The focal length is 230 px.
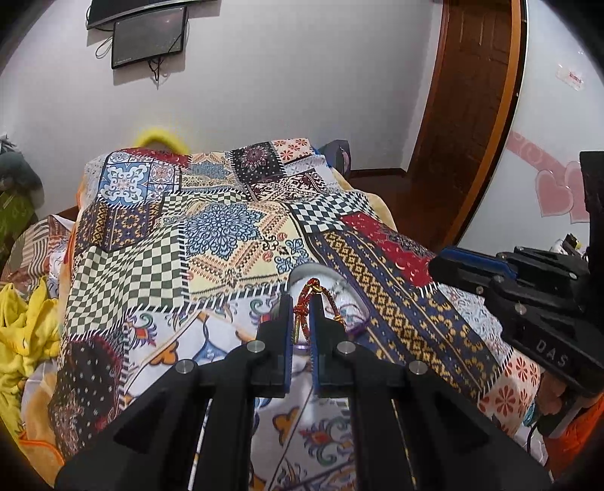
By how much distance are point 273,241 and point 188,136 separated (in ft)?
3.867

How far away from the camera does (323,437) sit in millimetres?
148

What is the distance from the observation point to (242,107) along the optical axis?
1152 millimetres

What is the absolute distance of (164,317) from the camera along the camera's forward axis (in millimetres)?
211

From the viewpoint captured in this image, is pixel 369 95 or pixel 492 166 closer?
pixel 492 166

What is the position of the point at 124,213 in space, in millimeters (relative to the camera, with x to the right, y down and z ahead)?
(-382, -63, 387)

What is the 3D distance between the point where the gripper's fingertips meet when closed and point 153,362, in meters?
0.159

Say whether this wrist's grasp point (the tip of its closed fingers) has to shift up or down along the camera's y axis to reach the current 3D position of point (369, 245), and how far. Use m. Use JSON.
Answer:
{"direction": "up", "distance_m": 0.032}

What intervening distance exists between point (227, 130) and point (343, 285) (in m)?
1.289

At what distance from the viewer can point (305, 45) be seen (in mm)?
1013

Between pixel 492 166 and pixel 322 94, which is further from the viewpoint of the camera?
pixel 322 94

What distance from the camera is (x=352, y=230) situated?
0.377 meters

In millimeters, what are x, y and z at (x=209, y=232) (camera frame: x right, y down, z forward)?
(-134, -16, 314)

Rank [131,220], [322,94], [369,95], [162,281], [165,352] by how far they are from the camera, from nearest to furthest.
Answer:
[165,352] → [162,281] → [131,220] → [322,94] → [369,95]

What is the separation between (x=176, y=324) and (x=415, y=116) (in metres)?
2.256

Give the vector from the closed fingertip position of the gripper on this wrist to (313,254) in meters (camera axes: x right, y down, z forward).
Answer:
(0.014, -0.019, 0.190)

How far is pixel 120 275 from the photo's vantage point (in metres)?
0.260

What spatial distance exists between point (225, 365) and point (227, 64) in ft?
4.544

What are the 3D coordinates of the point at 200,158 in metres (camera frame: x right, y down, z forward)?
(-0.326, -0.269, 0.653)

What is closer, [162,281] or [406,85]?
[162,281]

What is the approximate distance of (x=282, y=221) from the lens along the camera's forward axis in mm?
349

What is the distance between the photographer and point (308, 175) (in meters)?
0.671

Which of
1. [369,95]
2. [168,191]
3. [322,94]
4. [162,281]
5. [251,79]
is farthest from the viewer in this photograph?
[369,95]

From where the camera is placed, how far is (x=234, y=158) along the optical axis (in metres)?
0.702

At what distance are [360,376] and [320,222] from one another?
32.1cm

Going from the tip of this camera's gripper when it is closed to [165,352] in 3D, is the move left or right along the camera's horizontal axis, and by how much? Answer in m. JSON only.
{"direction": "left", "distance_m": 0.132}

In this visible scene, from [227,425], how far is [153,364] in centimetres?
17.5
